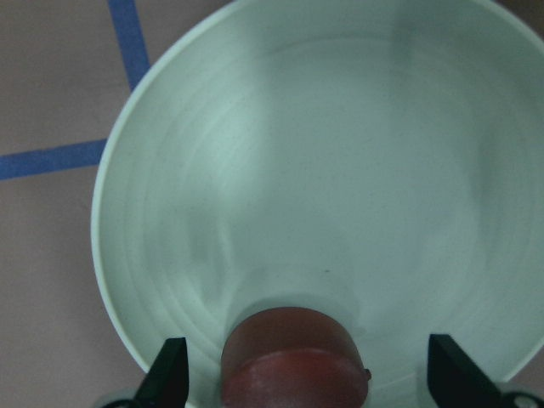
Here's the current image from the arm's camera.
Tell me how far into the scene the surface at 87,342 sits, measured from the camera. Use centimeters.
=> Approximately 18.9 centimetres.
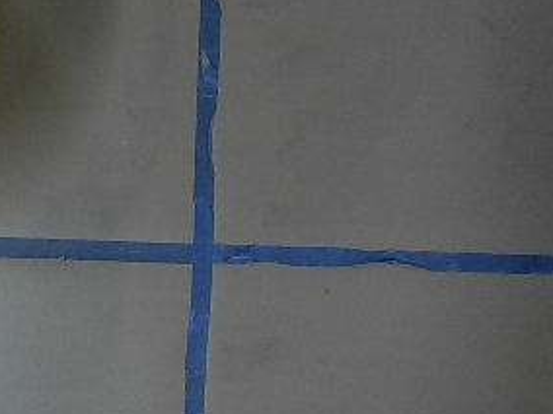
Tell me how far into the scene the surface at 460,286 sits, measured from the camera. Use centimeters.
=> Approximately 46.1 centimetres.
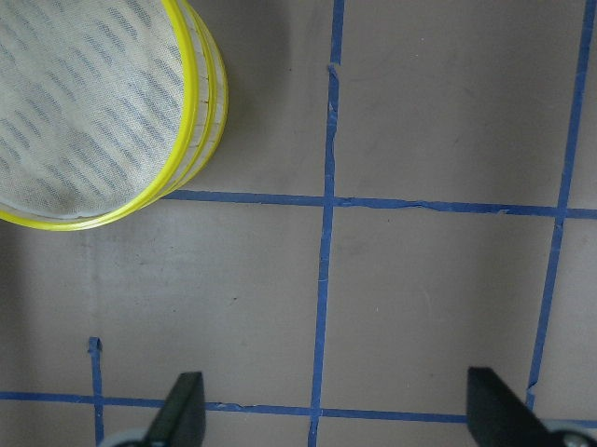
Tell me how far into the scene the surface at 551,148 sits, measured from the camera. Use centimeters.
=> Approximately 42.8 centimetres.
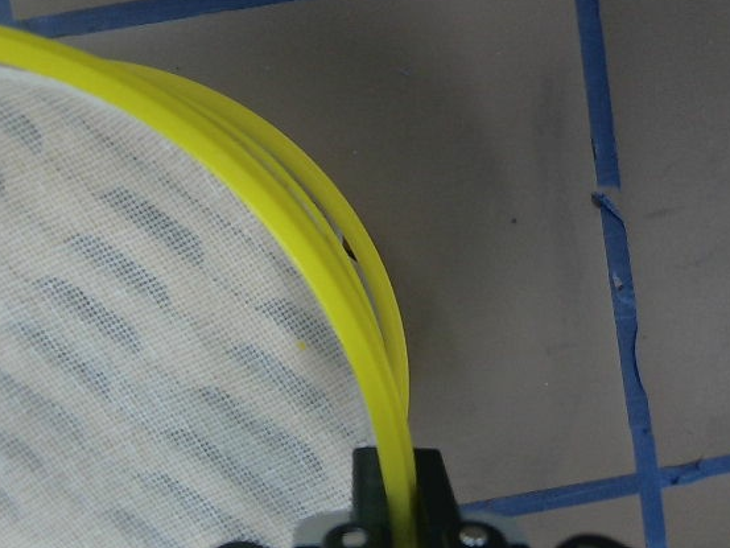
Tell me how far into the scene the surface at 4,530 sits, measured from the camera. Use centimeters.
=> Approximately 17.5 centimetres.
